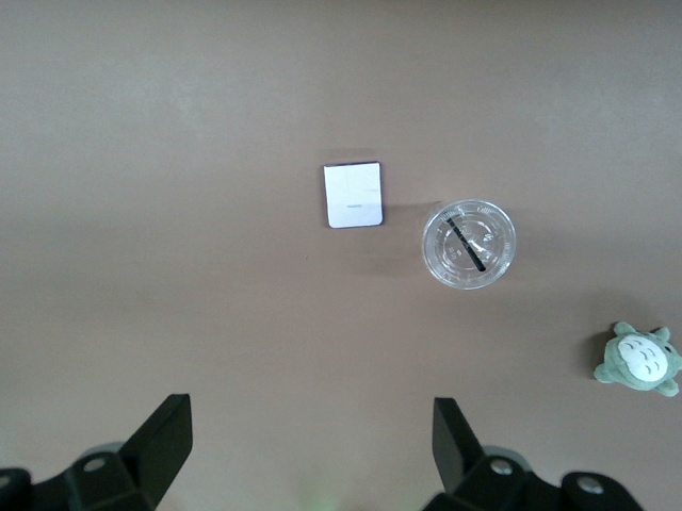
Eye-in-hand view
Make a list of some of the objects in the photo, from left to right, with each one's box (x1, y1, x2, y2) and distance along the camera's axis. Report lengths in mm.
- white square box: [324, 162, 383, 228], 566 mm
- green plush toy: [595, 323, 682, 397], 547 mm

